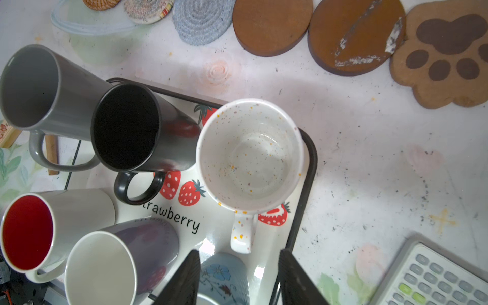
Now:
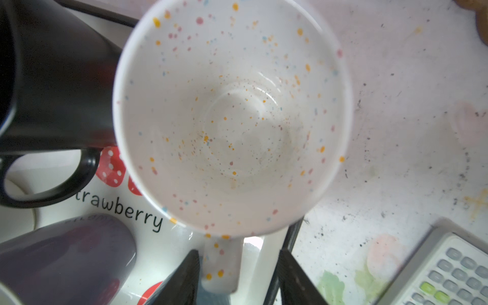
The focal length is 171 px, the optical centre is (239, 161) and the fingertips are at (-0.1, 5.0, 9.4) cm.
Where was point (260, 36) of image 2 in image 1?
[263, 116]
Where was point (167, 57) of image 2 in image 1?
[219, 127]
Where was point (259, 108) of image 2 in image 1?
[267, 148]
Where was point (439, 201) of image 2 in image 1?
[409, 217]
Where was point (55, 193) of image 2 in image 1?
[140, 197]
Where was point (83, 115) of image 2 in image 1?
[171, 152]
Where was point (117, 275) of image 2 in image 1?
[164, 264]
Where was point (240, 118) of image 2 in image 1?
[255, 154]
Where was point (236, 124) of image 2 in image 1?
[252, 158]
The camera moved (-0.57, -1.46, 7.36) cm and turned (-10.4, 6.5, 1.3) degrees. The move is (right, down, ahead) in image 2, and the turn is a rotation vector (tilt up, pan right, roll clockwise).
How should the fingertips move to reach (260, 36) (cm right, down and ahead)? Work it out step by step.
Same point in image 1: (263, 116)
Lens distortion: small
Without the rotation = (263, 116) rotated by (10.4, -6.5, -1.3) degrees = (243, 81)
Shift in y = 81 − 36 = 45 px
Pixels from centre = 81 − 161 = -80 px
Depth = (focal length × move down − pixels from centre × move ahead) / shift = (171 × (-1.46) − (-80) × 7.36) / 45 = (-249.66 − (-588.8)) / 45 = 339.14 / 45 = 7.5 cm
Right of the camera ≈ 0.9 cm
Down from the camera ≈ -5.1 cm
Offset = (right, down, depth) − fingertips = (0.9, -5.1, 7.5) − (-0.1, 5.0, 9.4) = (1.0, -10.1, -1.9) cm
Is that point where the fingertips would close? no
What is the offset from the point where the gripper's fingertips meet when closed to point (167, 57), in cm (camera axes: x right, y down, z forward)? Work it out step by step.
Same point in image 1: (219, 127)
Lens distortion: small
Without the rotation = (219, 127) rotated by (10.4, -6.5, -1.3) degrees = (196, 93)
Shift in y = 93 − 57 = 36 px
Pixels from centre = 93 − 161 = -68 px
Depth = (focal length × move down − pixels from centre × move ahead) / shift = (171 × (-1.46) − (-68) × 7.36) / 36 = (-249.66 − (-500.48)) / 36 = 250.82 / 36 = 7.0 cm
Right of the camera ≈ -2.9 cm
Down from the camera ≈ -3.9 cm
Offset = (right, down, depth) − fingertips = (-2.9, -3.9, 7.0) − (-0.1, 5.0, 9.4) = (-2.8, -8.9, -2.4) cm
Is that point where the fingertips would close? no
